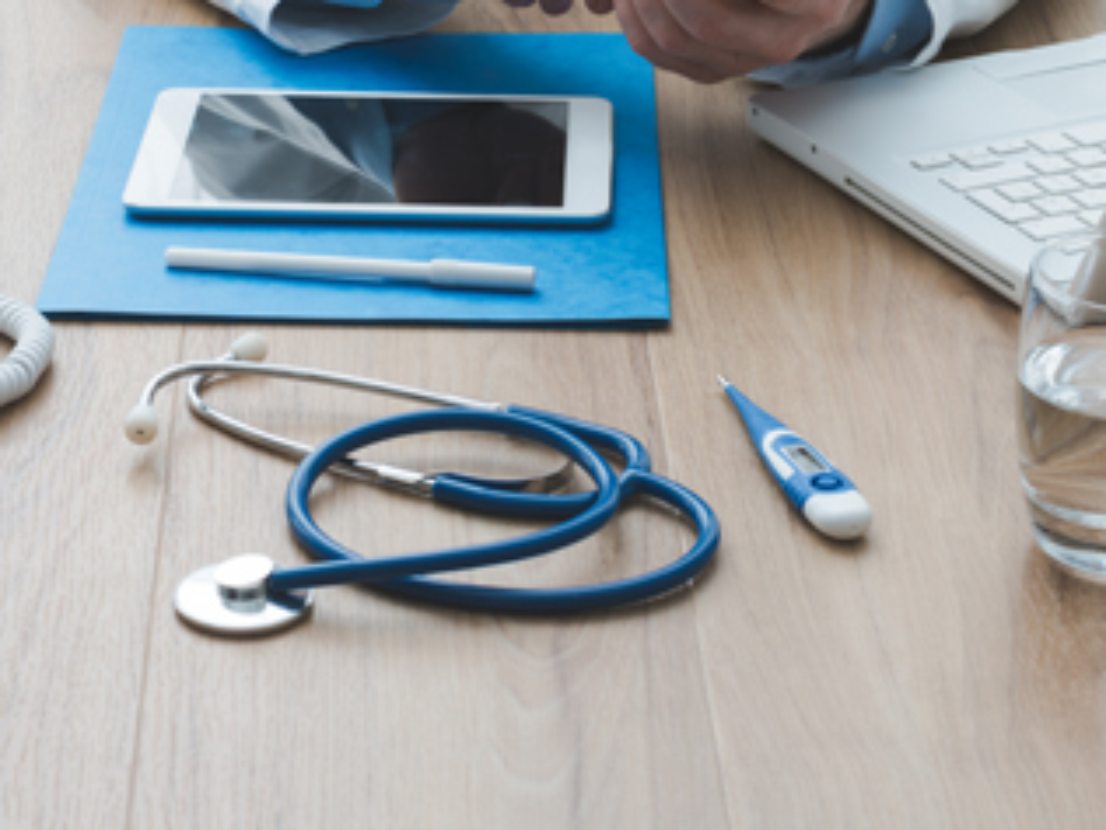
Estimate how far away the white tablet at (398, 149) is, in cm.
88.0
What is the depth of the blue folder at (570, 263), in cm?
80.8
